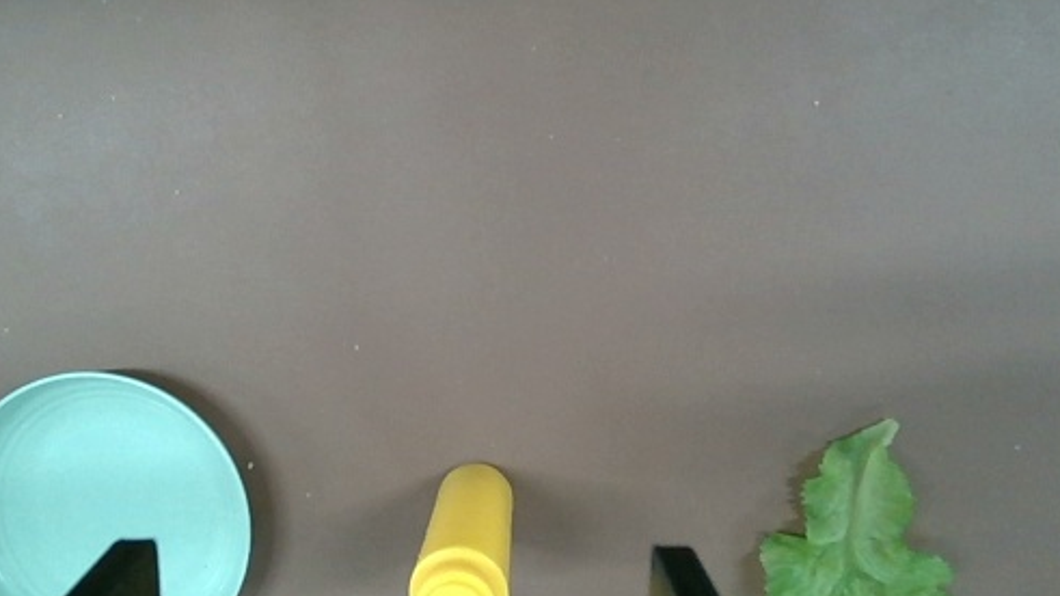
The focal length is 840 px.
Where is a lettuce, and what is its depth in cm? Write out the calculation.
Position in the image: (858, 560)
Edge pixels: (765, 593), (907, 541)
Apparent size = sqrt((907 - 765)**2 + (593 - 541)**2) = 151 px
Actual size ~ 8.9 cm
Distance from the camera = focal length * actual size / apparent size = 840 * 8.9 / 151 = 49.5 cm
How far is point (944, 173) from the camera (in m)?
0.498
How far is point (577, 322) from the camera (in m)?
0.520
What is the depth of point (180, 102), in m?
0.523
